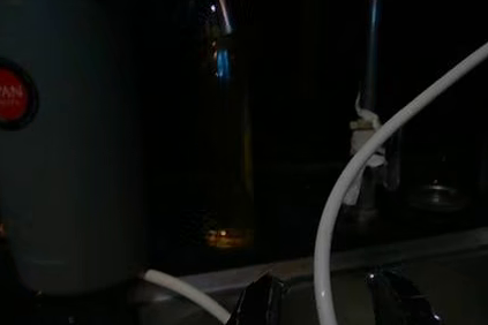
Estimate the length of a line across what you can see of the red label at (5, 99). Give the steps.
Real size ≈ 3.5 cm
Edges: (5, 67), (5, 121)
Size in the image = 121 - 67 = 54 px
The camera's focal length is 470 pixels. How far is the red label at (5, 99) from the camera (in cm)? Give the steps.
Depth = focal length × real size / size in the image = 470 × 3.5 / 54 = 30.5 cm
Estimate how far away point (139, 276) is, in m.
0.404
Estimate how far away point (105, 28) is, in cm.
31.9
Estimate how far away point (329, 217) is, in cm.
33.9
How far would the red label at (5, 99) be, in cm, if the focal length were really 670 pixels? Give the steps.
Depth = focal length × real size / size in the image = 670 × 3.5 / 54 = 43.4 cm
